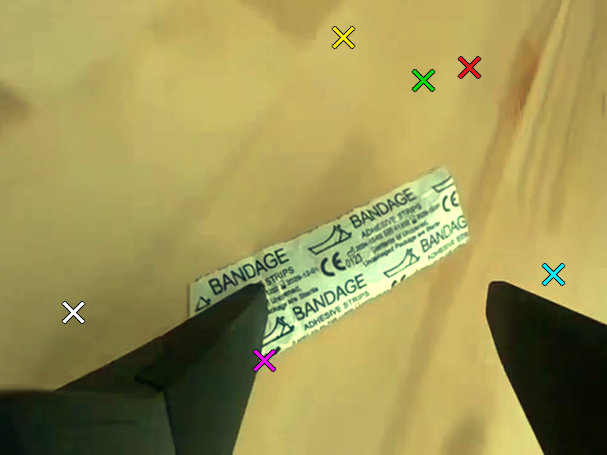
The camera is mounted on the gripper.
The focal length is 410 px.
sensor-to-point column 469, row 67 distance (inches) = 6
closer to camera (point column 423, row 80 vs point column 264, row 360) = point column 264, row 360
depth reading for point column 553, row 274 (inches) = 6
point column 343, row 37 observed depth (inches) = 5
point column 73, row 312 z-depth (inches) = 3
